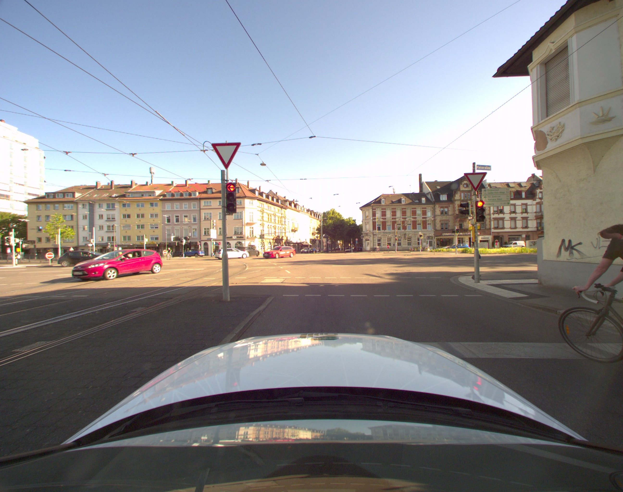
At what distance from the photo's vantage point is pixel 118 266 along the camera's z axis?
38.1ft

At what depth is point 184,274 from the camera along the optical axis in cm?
1318

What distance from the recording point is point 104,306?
19.3 ft

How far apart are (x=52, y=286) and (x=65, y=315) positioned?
270 inches

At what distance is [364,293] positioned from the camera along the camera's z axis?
723 cm

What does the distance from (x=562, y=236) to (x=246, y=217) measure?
57.1 m

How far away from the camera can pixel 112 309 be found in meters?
5.55

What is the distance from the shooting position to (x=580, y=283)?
2.99 meters

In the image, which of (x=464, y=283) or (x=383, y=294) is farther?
(x=464, y=283)

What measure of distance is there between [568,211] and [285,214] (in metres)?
71.7

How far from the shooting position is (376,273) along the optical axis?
1228 centimetres

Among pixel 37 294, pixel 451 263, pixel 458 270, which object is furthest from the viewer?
pixel 451 263

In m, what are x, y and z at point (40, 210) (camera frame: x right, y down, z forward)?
(-69.87, -8.58, 59.05)

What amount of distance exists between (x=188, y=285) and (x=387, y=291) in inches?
294

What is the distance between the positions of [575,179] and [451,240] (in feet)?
190

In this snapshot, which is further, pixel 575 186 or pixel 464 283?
pixel 464 283

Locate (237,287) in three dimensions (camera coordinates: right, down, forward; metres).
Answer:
(-2.72, 1.48, 8.11)

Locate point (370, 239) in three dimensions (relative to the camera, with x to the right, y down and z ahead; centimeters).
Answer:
(1351, -121, 5785)

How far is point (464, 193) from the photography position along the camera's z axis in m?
60.7

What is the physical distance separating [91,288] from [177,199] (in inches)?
2237

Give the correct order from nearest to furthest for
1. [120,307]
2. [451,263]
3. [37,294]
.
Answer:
[120,307] → [37,294] → [451,263]

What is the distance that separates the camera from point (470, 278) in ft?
32.4

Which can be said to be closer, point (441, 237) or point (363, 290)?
point (363, 290)
